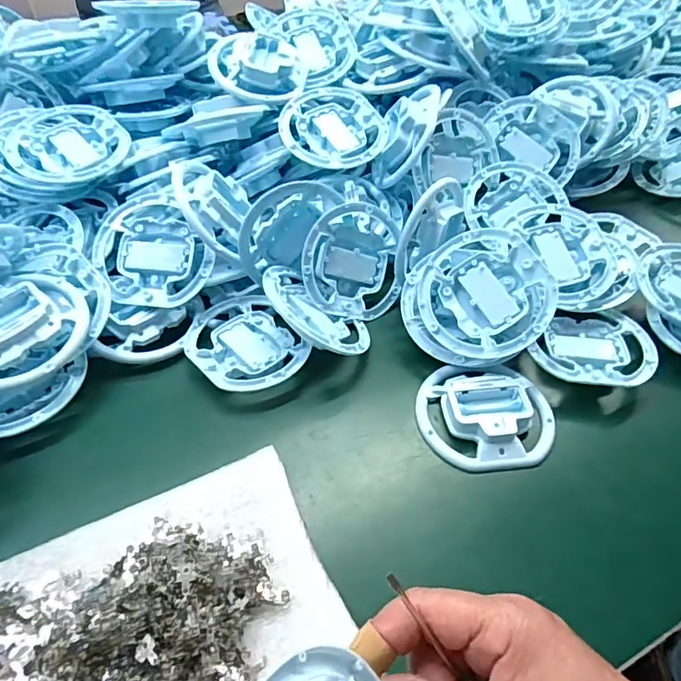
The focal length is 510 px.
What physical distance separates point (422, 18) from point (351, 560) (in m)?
0.52

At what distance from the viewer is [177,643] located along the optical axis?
11.00 inches

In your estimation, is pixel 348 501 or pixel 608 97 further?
pixel 608 97

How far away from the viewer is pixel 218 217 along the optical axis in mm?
447

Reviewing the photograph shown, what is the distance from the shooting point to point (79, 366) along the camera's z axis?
41.7 cm

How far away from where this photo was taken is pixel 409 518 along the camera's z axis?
1.160ft

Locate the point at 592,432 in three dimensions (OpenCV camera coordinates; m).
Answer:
(0.201, 0.073, 0.411)

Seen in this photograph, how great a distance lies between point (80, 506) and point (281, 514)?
152mm

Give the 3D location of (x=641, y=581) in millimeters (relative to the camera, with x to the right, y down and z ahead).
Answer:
(194, 156, 333)

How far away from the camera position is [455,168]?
52.6 centimetres

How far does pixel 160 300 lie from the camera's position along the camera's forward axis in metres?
0.44

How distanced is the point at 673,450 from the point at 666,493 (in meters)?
0.04

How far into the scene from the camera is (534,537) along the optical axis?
0.35 metres

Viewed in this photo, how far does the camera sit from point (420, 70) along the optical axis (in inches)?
21.12

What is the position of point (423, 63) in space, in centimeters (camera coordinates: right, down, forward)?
(8.7, -29.0, 53.9)

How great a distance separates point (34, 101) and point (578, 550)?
2.117ft

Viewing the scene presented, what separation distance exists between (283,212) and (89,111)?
241 millimetres

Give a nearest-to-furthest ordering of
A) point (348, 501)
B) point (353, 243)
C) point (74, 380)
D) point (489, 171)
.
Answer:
1. point (348, 501)
2. point (74, 380)
3. point (353, 243)
4. point (489, 171)

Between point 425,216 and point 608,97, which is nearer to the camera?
point 425,216

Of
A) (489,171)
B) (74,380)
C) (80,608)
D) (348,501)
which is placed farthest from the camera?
(489,171)

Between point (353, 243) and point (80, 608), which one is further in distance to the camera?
point (353, 243)

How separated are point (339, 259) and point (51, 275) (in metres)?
0.24

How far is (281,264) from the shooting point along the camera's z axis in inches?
18.64
